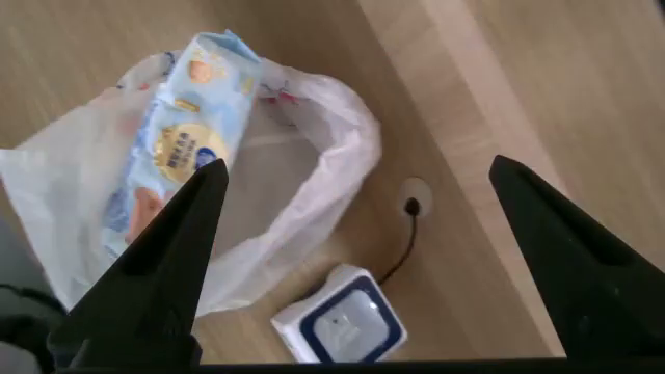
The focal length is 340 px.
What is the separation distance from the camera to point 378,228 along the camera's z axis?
42.1 cm

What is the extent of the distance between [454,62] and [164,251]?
0.39 meters

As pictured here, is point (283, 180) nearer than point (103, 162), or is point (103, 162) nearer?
point (103, 162)

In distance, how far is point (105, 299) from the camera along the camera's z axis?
0.218ft

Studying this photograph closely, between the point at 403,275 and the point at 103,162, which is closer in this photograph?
the point at 103,162

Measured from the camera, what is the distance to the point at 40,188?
246mm

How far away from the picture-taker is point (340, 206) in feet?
1.08

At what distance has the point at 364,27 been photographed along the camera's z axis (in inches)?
17.87

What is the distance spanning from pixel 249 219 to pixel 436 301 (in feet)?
0.87

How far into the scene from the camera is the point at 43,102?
0.32 m

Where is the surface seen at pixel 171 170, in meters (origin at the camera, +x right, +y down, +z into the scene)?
(-0.121, -0.011, 0.256)

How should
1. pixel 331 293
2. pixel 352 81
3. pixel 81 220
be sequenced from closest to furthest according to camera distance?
pixel 81 220, pixel 331 293, pixel 352 81

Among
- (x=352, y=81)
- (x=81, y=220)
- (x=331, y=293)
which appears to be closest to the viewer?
(x=81, y=220)

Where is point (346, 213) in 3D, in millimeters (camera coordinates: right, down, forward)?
(19, 34, 409)

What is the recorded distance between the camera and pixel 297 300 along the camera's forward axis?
376mm

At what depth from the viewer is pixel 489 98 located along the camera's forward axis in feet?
1.20

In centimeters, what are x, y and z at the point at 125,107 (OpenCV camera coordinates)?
(-19.0, -7.2, 30.9)

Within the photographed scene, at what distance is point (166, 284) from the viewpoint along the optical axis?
0.07 metres

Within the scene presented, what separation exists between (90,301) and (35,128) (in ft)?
1.15

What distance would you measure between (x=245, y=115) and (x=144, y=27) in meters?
0.18

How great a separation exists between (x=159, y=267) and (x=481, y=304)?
0.48 metres

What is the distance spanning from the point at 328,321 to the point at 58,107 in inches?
13.18

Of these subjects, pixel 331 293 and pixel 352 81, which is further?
pixel 352 81
